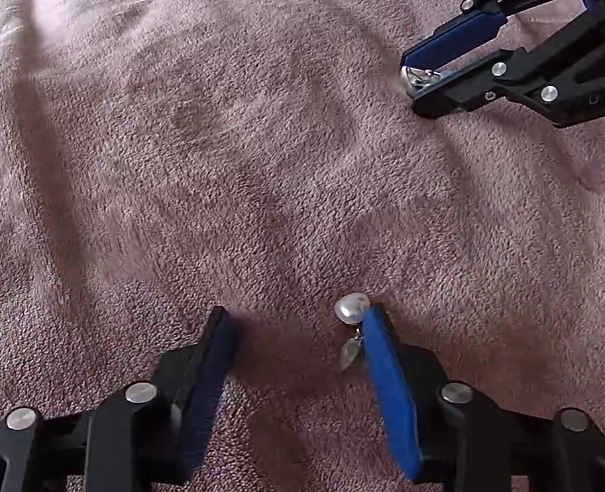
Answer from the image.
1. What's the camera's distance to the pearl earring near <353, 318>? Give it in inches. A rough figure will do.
Approx. 5 inches
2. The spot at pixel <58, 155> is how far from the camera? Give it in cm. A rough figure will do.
Approx. 16 centimetres
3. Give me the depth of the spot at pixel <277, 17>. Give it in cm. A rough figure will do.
Approx. 20 centimetres
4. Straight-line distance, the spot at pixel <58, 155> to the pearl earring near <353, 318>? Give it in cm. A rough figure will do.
Approx. 14 centimetres
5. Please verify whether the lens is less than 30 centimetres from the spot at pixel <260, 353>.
Yes
